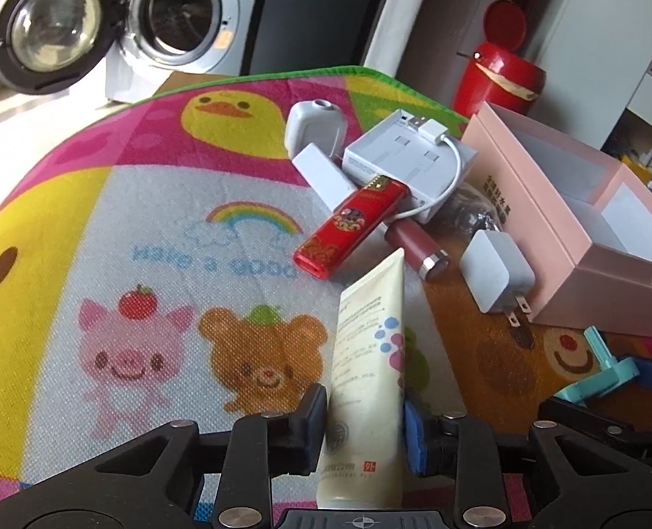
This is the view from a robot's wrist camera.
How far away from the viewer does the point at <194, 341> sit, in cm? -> Roughly 17.1cm from the viewpoint.
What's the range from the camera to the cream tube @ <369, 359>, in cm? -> It's about 14.0cm away.
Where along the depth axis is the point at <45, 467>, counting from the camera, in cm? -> Roughly 11.4cm from the viewpoint.
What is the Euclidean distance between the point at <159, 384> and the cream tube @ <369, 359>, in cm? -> approx 8.5cm
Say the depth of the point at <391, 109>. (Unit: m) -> Roughly 0.428m.
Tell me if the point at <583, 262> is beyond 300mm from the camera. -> nope
